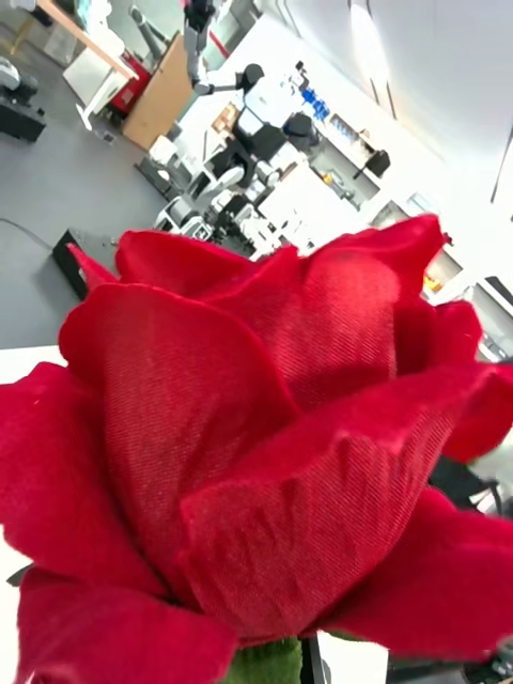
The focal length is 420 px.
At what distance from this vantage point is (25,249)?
216.6 centimetres

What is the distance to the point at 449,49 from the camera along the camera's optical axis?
345.6 centimetres

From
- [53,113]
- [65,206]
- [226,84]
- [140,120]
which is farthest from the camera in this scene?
[140,120]

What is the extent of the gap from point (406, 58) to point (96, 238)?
3.58m

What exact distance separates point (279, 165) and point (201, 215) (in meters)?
0.52

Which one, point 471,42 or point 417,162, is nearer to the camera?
point 471,42

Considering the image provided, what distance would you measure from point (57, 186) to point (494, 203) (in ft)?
15.11

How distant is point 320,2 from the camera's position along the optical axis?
4522mm

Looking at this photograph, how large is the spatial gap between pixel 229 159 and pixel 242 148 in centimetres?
10.7

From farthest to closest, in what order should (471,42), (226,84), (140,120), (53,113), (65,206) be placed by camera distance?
(140,120) > (53,113) > (471,42) > (65,206) > (226,84)

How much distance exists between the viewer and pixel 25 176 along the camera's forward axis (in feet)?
8.81

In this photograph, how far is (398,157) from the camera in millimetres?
5134

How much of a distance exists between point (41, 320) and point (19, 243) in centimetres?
57.0

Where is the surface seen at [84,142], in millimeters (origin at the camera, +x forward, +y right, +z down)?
(3974, -1618, -1913)

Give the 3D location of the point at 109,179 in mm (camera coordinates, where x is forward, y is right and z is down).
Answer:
(3774, -1309, -1482)

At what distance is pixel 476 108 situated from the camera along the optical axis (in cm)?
377.8

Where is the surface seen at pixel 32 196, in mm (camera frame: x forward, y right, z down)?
(2588, -1380, -913)

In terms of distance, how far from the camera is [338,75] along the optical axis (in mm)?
5299

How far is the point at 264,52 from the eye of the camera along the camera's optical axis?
220.16 inches

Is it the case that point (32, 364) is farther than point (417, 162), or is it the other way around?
point (417, 162)

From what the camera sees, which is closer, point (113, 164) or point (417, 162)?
point (113, 164)

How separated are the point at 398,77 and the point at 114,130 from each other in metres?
3.27

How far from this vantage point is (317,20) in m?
4.82
